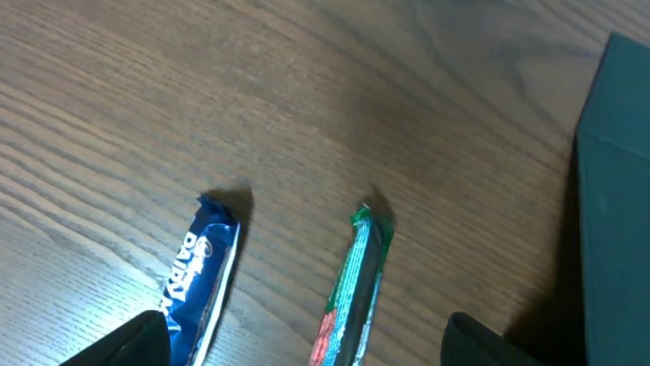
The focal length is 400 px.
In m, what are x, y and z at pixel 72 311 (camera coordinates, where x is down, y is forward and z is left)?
(0.085, 0.248, 0.167)

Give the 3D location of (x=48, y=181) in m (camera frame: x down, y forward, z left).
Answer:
(-0.001, 0.250, 0.184)

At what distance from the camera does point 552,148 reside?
0.294 meters

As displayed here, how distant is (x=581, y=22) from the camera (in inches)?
11.87

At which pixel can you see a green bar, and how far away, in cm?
[351, 302], 24.1 cm

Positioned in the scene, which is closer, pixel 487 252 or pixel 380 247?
pixel 380 247

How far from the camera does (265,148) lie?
0.881 feet

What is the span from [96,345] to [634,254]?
29.8 centimetres

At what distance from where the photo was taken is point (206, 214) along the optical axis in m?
0.243

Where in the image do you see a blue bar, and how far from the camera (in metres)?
(200, 276), 0.235 metres

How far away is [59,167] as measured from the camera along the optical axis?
25.1 cm

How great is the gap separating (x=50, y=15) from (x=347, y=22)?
0.201 meters

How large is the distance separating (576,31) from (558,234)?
149mm

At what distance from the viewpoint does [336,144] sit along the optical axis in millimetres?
275

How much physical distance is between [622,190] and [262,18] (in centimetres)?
27.2

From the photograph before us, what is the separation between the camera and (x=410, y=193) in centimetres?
27.9

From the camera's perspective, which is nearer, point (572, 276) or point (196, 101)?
point (196, 101)

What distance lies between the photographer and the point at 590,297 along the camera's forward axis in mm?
229

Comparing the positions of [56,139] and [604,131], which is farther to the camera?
[604,131]
